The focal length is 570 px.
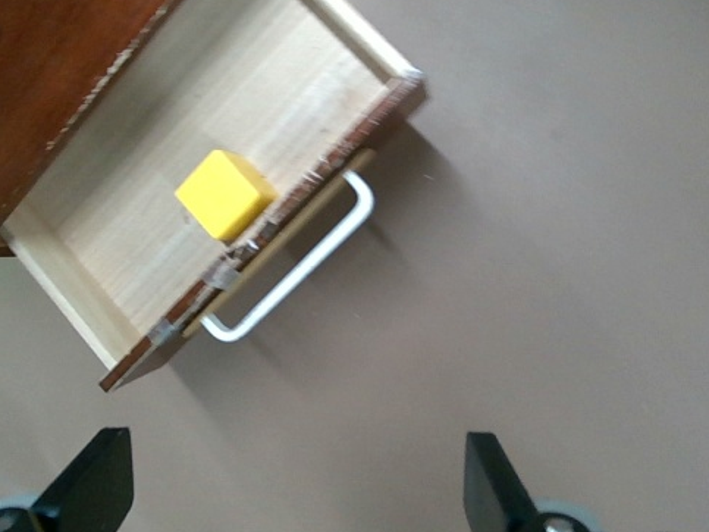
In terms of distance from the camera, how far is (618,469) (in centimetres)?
51.0

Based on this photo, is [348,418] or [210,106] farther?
[348,418]

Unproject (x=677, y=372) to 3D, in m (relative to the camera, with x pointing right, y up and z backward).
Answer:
(0.278, -0.091, -0.496)

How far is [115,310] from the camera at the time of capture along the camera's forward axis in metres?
0.487

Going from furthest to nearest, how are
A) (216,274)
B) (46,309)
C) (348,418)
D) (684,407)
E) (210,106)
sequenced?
(46,309) → (348,418) → (684,407) → (210,106) → (216,274)

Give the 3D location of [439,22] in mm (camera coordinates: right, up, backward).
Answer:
(82, 234, -537)

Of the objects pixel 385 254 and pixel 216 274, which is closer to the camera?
pixel 216 274

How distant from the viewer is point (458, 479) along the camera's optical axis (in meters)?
0.547

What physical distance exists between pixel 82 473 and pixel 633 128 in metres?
0.510

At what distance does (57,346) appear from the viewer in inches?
25.94

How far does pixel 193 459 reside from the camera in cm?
61.8

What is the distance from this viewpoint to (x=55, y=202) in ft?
1.644

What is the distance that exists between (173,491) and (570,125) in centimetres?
55.3

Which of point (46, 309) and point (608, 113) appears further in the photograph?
point (46, 309)

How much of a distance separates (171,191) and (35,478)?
432 mm

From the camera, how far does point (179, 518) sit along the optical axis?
0.624 meters

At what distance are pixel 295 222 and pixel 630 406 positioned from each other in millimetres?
336

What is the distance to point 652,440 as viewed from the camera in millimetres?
503

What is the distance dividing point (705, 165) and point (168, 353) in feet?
1.578

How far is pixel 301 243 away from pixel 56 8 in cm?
28.5

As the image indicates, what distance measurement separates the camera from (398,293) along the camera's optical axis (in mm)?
556

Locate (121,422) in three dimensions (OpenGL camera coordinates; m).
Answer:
(-0.263, -0.176, -0.640)

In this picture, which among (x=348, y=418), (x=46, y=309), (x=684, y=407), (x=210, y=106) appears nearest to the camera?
(x=210, y=106)
